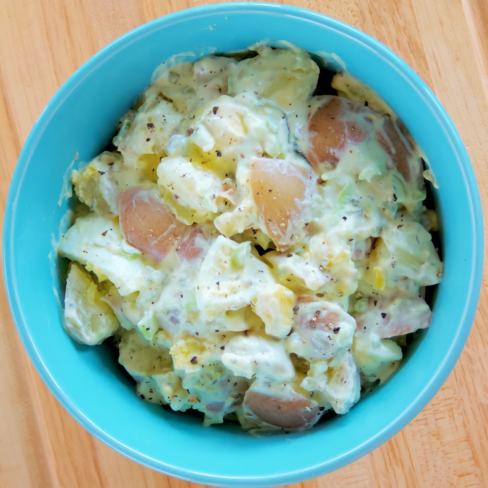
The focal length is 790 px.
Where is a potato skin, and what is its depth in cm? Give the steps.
Pixel: (280, 410)
Edges: (243, 404), (319, 417)
Size in pixels = sqrt((319 - 243)**2 + (417 - 404)**2) = 77 px
True size ~ 2.7 cm
Depth = focal length * true size / size in pixels = 790 * 2.7 / 77 = 27.7 cm
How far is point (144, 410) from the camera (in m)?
0.285
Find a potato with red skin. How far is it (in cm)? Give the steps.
Pixel: (356, 131)
Edges: (309, 120), (419, 158)
Size in pixels = sqrt((419 - 309)**2 + (158 - 120)**2) = 116 px
True size ~ 4.0 cm
Depth = focal length * true size / size in pixels = 790 * 4.0 / 116 = 27.2 cm
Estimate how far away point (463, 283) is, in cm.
25.5
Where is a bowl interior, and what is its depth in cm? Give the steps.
Pixel: (99, 369)
Edges: (123, 37), (328, 468)
Size in pixels = sqrt((328 - 123)**2 + (468 - 37)**2) = 477 px
True size ~ 16.0 cm
Depth = focal length * true size / size in pixels = 790 * 16.0 / 477 = 26.5 cm
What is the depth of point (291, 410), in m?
0.271
